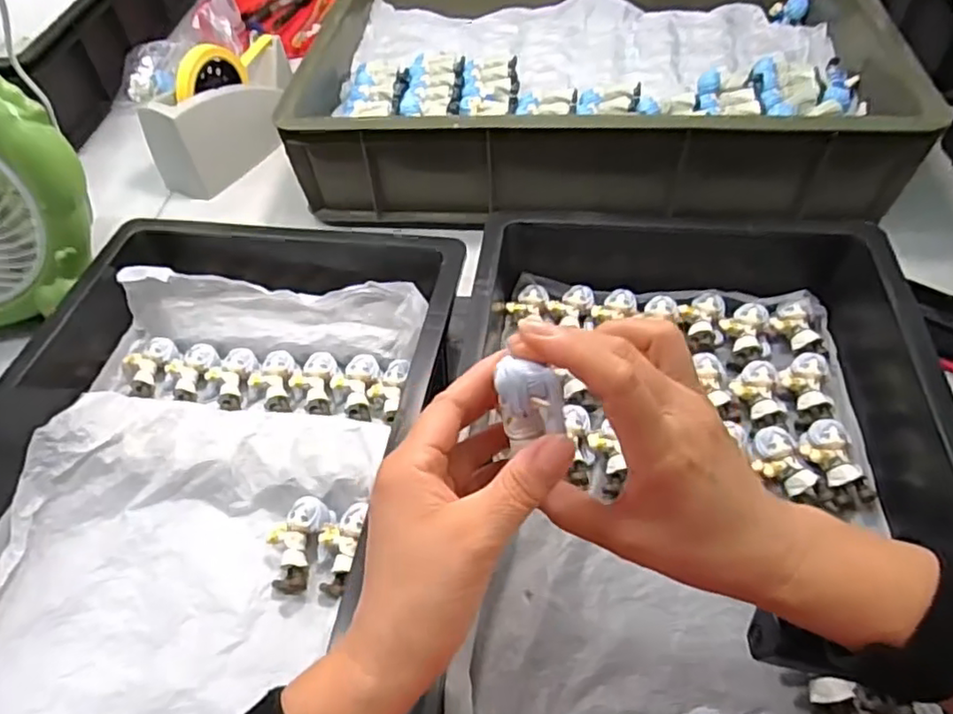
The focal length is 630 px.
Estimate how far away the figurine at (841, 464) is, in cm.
45.1
